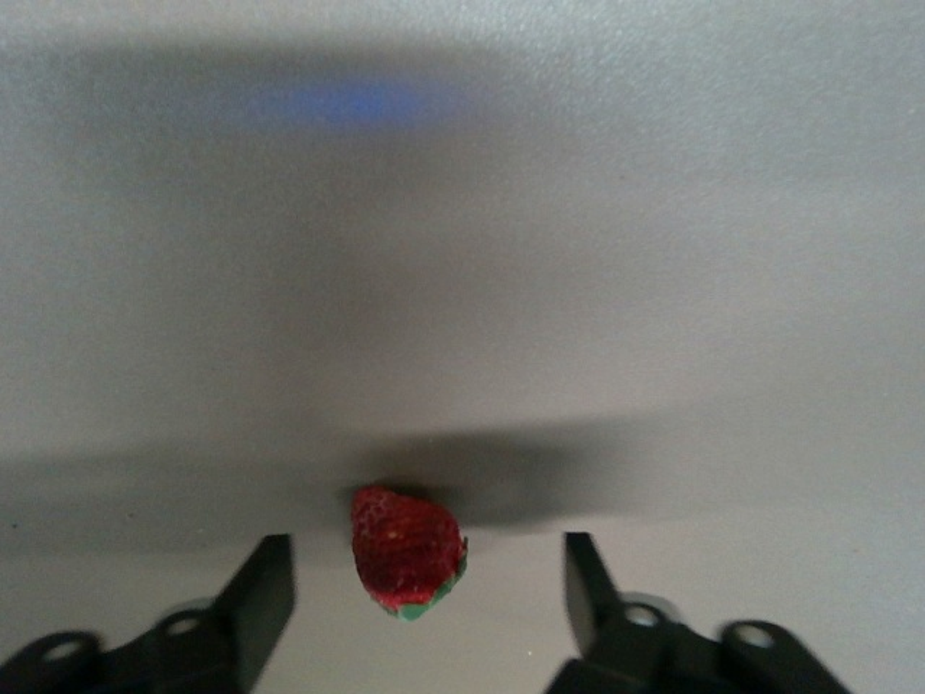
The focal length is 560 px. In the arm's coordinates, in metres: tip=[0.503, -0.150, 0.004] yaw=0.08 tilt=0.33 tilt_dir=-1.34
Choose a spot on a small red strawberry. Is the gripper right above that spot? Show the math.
Small red strawberry: at (409, 545)
Spot straight below the gripper: (429, 552)
Offset right in the image ≈ -0.004 m
Offset up in the image ≈ 0.012 m
Image right, in the arm's axes = (cos(yaw), sin(yaw)) = (cos(0.08), sin(0.08)) = (0.997, 0.080)
Image up, in the arm's axes = (-sin(yaw), cos(yaw)) = (-0.080, 0.997)
Move = offset right × image right + offset up × image up = -0.004 × (0.997, 0.080) + 0.012 × (-0.080, 0.997) = (-0.005, 0.012) m
Target = tip + move = (0.503, -0.150) + (-0.005, 0.012) = (0.498, -0.138) m
Distance to move = √((-0.005)² + 0.012²) = 0.013 m
Lined up (within 0.02 m)? 0.013 < 0.02, so yes
